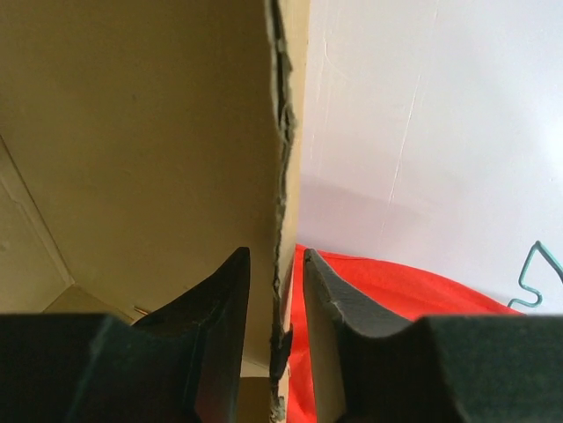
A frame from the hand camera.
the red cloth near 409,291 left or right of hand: right
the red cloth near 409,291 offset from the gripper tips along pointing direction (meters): 0.128
